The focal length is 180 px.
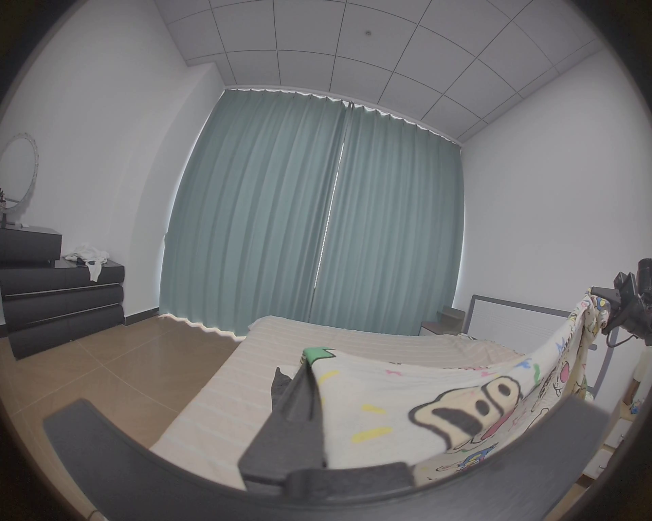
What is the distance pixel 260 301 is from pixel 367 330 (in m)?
1.106

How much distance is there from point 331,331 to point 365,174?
1543 millimetres

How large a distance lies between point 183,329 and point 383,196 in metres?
2.452

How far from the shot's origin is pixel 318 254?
5.374 feet

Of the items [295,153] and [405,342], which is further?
[295,153]

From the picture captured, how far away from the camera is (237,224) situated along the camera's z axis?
1.584 m

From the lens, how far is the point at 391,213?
1.728 meters

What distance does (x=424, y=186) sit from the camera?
69.58 inches

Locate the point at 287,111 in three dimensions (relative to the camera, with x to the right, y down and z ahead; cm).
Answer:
(-43.2, -171.3, 161.4)

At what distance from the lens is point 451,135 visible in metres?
1.752

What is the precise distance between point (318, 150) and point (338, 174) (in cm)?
33.5

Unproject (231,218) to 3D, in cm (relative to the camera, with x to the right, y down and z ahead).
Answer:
(-91.8, -41.0, 157.6)

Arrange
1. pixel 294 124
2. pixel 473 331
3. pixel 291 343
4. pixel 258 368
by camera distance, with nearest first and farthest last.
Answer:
pixel 258 368 → pixel 291 343 → pixel 473 331 → pixel 294 124

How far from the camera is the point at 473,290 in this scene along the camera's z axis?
5.012ft

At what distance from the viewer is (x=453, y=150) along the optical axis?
1824mm

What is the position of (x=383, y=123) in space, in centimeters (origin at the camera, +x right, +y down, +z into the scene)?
(70.7, -166.3, 173.4)

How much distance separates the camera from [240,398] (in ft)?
1.451

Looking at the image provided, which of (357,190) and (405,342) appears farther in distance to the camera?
(357,190)

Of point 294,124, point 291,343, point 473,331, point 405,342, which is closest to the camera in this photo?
point 291,343

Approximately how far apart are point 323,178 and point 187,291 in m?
1.824

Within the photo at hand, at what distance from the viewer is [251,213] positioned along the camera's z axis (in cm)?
159.5

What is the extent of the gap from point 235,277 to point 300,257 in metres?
0.664

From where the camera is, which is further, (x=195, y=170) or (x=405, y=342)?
(x=195, y=170)
